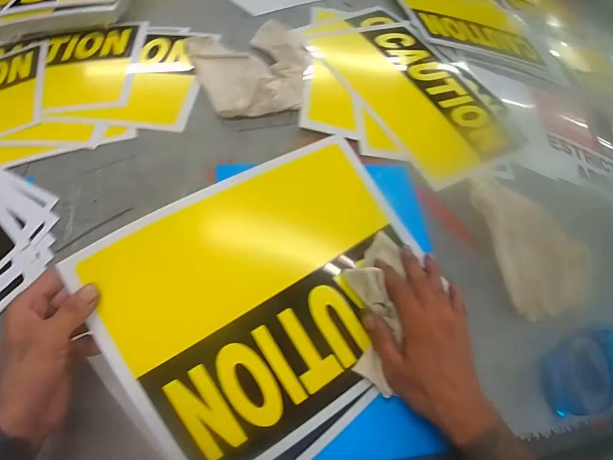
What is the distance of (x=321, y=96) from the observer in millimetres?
590

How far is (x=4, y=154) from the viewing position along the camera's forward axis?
1.532 feet

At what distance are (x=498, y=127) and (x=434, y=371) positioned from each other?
464 millimetres

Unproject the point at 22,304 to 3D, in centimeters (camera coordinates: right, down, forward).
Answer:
(-23.1, 5.5, 28.8)

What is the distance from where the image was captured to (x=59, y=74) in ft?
1.84

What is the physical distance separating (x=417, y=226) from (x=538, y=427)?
0.922 feet

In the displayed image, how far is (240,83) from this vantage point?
58.1 centimetres

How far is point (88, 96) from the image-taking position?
1.766 feet

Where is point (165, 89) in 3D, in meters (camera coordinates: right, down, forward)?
(-0.195, -0.210, 0.570)

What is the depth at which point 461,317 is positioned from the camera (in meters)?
0.42

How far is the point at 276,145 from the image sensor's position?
1.780 feet

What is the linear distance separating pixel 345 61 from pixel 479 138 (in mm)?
239

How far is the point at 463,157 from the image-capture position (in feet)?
1.92

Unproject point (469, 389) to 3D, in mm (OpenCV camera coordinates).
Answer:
(156, 139, 353)

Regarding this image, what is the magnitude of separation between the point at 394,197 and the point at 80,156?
403mm

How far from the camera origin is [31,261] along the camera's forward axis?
1.321 ft
